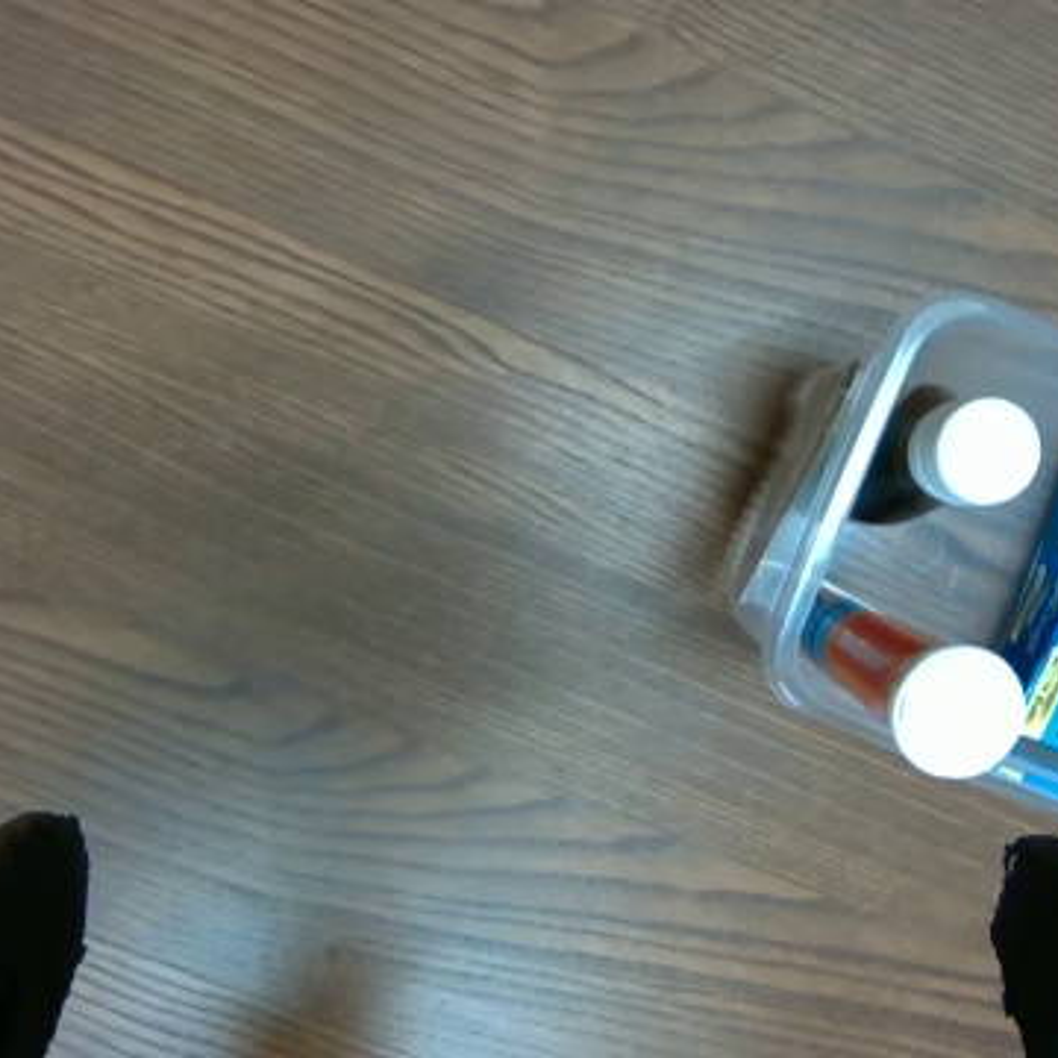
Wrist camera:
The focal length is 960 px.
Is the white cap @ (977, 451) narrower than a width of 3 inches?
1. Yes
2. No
1
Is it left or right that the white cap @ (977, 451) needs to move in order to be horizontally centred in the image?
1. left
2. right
1
